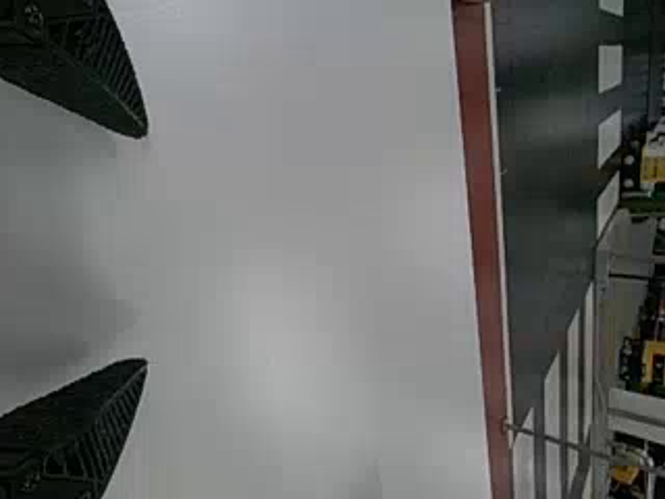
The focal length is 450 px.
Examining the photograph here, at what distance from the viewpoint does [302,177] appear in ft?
0.887

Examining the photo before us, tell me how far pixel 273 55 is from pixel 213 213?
9.6 centimetres

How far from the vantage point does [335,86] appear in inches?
11.37

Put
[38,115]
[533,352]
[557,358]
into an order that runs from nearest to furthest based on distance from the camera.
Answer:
[38,115] < [533,352] < [557,358]

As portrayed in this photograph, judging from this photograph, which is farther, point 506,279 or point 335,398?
point 506,279

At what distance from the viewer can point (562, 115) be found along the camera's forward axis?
408.5cm

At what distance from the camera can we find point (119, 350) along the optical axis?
18.9 centimetres

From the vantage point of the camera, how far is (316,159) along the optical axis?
27.9 cm

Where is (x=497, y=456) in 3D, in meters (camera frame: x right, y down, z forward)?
(1.181, 1.481, 3.229)

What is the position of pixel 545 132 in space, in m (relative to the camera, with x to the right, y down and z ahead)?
(1.735, -0.959, 3.680)

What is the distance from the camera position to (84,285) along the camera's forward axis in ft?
0.577

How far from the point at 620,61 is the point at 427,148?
7.638 meters

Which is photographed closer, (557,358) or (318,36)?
(318,36)

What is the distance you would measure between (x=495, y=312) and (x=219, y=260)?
3047 mm

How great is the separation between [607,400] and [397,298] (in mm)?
7552

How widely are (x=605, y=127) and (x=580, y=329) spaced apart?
2703mm

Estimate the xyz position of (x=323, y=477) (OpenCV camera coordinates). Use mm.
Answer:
(-6, 155, 305)

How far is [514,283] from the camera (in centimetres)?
326.7

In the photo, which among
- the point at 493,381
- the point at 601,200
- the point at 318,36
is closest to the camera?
the point at 318,36

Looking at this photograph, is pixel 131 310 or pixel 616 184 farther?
pixel 616 184

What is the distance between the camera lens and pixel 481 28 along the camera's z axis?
255.9cm

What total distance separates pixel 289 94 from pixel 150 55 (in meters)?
0.086

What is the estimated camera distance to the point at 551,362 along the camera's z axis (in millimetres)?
4234
